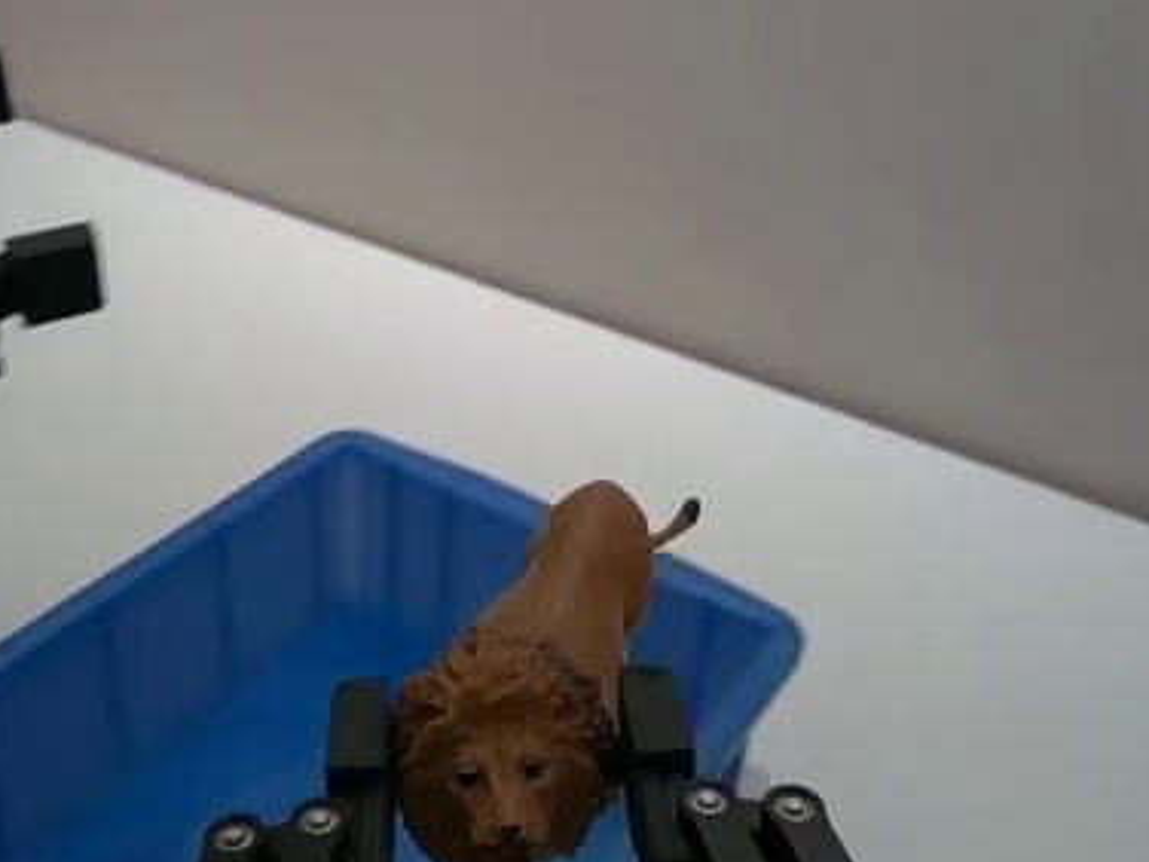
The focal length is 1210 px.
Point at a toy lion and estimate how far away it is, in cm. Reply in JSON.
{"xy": [539, 701], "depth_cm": 16.2}
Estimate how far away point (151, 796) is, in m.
0.364
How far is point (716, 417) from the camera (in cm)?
57.5
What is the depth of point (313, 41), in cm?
70.2
